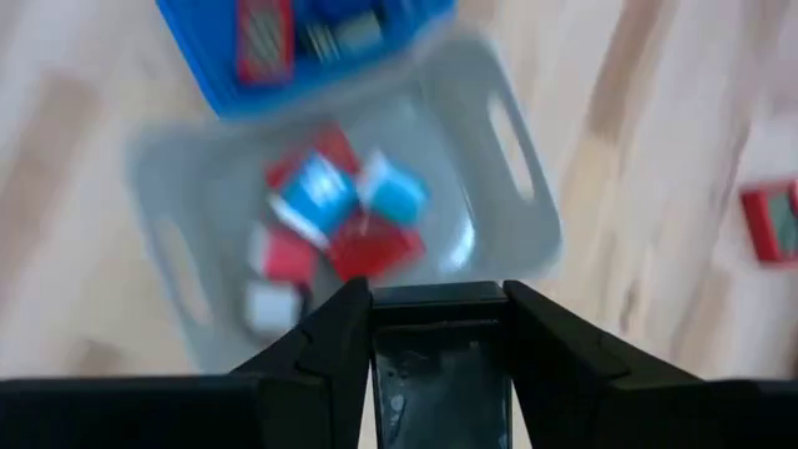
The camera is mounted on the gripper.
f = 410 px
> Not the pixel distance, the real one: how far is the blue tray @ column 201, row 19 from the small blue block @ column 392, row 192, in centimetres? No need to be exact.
~18 centimetres
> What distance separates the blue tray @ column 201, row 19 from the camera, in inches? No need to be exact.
~11 inches
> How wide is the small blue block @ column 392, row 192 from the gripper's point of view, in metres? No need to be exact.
~0.04 metres
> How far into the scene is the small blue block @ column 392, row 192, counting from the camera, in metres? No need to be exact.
~0.22 metres
